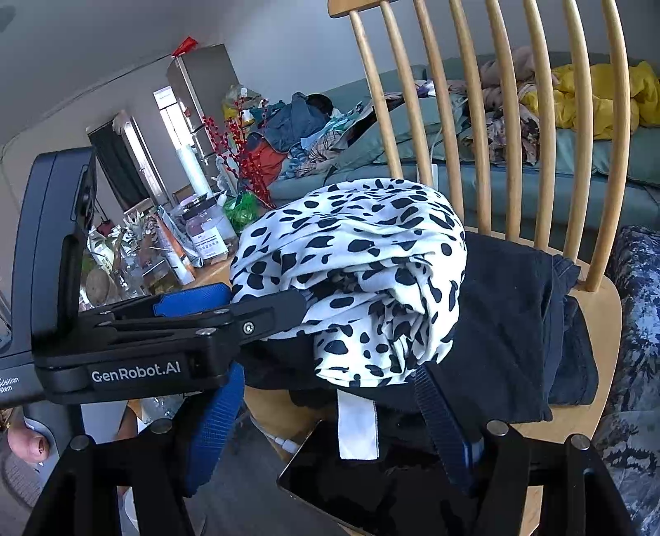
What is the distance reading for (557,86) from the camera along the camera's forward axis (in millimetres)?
563

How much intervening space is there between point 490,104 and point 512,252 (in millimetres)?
859

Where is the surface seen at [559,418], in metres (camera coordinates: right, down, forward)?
(0.175, 0.102, 0.175)

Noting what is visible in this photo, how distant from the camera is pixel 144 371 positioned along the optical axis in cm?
7.9

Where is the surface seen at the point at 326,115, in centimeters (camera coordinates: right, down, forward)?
(-5.2, -98.8, 155.7)

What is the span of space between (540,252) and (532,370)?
0.10m

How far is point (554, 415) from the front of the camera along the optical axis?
0.18 metres

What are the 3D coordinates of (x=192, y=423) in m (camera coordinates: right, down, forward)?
(-0.035, 0.033, 0.063)

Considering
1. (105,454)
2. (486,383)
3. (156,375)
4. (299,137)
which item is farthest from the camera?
(299,137)

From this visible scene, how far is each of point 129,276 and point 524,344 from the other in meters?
0.78

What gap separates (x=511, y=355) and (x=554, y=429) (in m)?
0.08

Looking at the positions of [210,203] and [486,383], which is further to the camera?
[210,203]

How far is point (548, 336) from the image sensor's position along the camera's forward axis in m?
0.17

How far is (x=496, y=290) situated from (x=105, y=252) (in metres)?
0.88

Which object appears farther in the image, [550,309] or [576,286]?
[576,286]

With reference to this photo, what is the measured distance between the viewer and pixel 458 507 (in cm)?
16.4

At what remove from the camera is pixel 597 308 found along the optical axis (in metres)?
0.24

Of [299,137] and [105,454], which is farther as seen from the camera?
[299,137]

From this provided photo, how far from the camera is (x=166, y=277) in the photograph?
2.130 feet

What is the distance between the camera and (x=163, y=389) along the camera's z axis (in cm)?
8.1

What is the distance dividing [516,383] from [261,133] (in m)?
1.66

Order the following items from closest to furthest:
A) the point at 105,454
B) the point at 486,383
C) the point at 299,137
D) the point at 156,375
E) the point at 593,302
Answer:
1. the point at 105,454
2. the point at 156,375
3. the point at 486,383
4. the point at 593,302
5. the point at 299,137

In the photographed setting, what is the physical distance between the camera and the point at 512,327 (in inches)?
7.04
